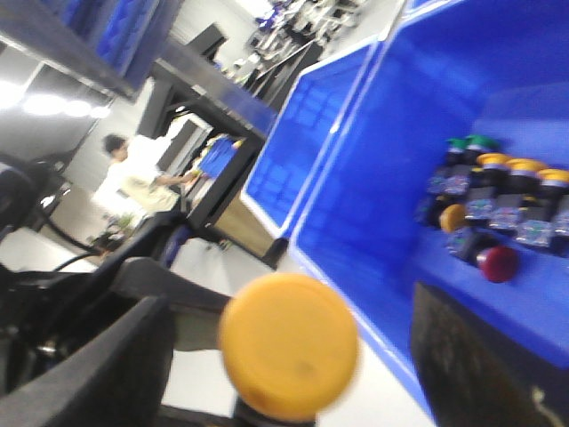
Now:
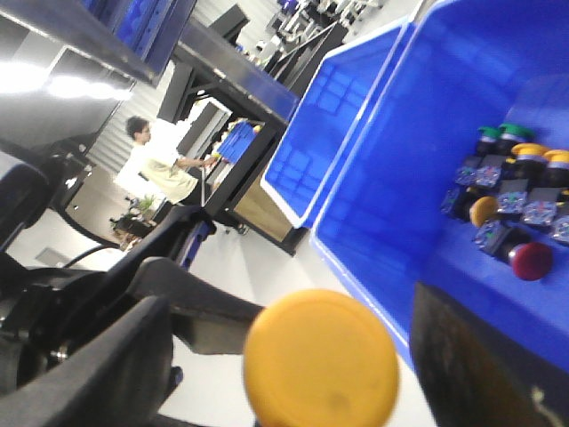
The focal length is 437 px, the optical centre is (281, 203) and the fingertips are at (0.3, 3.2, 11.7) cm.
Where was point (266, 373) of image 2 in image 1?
[241, 346]
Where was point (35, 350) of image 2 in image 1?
[23, 345]
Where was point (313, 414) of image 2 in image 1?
[283, 379]
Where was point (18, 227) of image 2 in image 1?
[5, 229]
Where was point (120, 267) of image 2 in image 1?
[103, 268]
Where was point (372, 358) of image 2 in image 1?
[336, 332]
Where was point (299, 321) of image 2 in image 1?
[270, 299]
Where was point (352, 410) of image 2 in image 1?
[317, 376]
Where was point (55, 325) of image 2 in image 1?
[42, 321]
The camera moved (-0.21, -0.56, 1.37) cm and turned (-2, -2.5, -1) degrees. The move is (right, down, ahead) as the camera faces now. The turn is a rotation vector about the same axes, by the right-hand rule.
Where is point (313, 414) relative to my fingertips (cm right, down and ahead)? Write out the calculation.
Same point in image 1: (283, 379)
Lens distortion: small
Without the rotation = (283, 379) rotated by (2, 2.5, 1) degrees = (299, 362)
Disparity in y = 362 - 414 = -52 px
Pixels from centre = 362 - 203 = 159 px
Depth = (focal length × move down - pixels from centre × move ahead) / disparity = (437 × (-0.56) - 159 × 1.37) / (-52) = (-244.72 - 217.83) / (-52) = -462.55 / (-52) = 8.9 cm
Right of the camera = (x - centre x) × depth / focal length = (313 - 281) × 8.9 / 437 = 0.7 cm
Down from the camera = (y - centre y) × depth / focal length = (414 - 203) × 8.9 / 437 = 4.3 cm
From the fingertips = (right, down, depth) - fingertips = (0.7, 4.3, 8.9) - (0.3, 3.2, 11.7) = (0.4, 1.1, -2.8) cm
Would the fingertips close on that exact spot? maybe
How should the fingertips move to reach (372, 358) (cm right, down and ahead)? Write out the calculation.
Same point in image 1: (336, 332)
Lens distortion: small
Without the rotation = (336, 332) rotated by (2, 2.5, 1) degrees = (353, 317)
Disparity in y = 317 - 358 = -41 px
Pixels from centre = 317 - 203 = 114 px
Depth = (focal length × move down - pixels from centre × move ahead) / disparity = (437 × (-0.56) - 114 × 1.37) / (-41) = (-244.72 - 156.18) / (-41) = -400.9 / (-41) = 9.8 cm
Right of the camera = (x - centre x) × depth / focal length = (372 - 281) × 9.8 / 437 = 2.0 cm
Down from the camera = (y - centre y) × depth / focal length = (358 - 203) × 9.8 / 437 = 3.5 cm
From the fingertips = (right, down, depth) - fingertips = (2.0, 3.5, 9.8) - (0.3, 3.2, 11.7) = (1.7, 0.3, -1.9) cm
Would the fingertips close on that exact spot? yes
